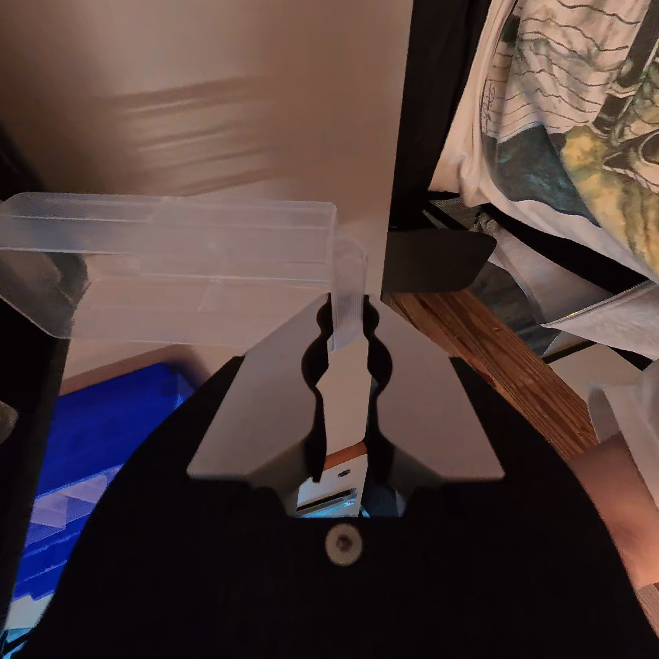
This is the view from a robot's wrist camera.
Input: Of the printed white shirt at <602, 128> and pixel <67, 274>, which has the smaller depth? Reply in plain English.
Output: The printed white shirt at <602, 128> and pixel <67, 274> differ in depth, and the closer of them is pixel <67, 274>.
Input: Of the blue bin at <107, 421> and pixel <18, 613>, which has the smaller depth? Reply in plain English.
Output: The blue bin at <107, 421> and pixel <18, 613> differ in depth, and the closer of them is the blue bin at <107, 421>.
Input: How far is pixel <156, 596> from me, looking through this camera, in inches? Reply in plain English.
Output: The camera is separated from pixel <156, 596> by 2 inches.
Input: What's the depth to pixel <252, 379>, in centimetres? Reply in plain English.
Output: Relative to the camera, pixel <252, 379> sits at a depth of 9 centimetres.
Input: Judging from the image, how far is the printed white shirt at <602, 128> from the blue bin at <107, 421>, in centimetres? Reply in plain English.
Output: In the real scene, the printed white shirt at <602, 128> and the blue bin at <107, 421> are separated by 46 centimetres, point to point.
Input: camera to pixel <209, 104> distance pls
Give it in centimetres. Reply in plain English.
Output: From the viewpoint of this photo, pixel <209, 104> is 19 centimetres away.
